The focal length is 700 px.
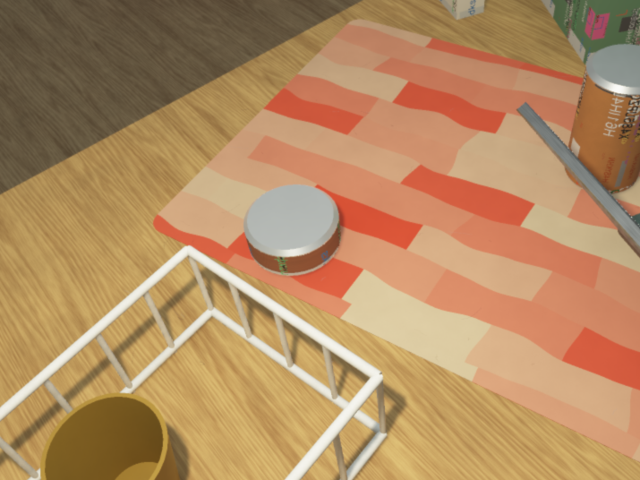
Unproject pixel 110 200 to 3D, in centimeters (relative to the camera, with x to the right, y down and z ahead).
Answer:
(-21.0, -4.0, 70.5)

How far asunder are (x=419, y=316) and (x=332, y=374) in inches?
4.33

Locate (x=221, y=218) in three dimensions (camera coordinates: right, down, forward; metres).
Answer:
(-0.094, -0.021, 0.672)

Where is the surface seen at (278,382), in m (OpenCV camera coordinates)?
(-0.032, 0.112, 0.553)

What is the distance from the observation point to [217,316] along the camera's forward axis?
59.0 centimetres

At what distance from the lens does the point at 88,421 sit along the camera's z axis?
472 millimetres

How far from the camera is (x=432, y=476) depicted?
0.493 meters

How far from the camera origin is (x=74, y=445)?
1.543 ft

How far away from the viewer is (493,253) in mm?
611

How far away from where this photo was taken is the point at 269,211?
0.623m

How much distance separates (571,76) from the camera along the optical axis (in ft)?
2.471

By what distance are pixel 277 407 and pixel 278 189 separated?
7.91 inches

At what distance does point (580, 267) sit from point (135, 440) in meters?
0.382

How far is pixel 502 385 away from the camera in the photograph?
1.741 feet

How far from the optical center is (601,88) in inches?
22.08

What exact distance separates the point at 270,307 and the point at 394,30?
18.81 inches

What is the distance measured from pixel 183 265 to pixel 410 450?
264 millimetres
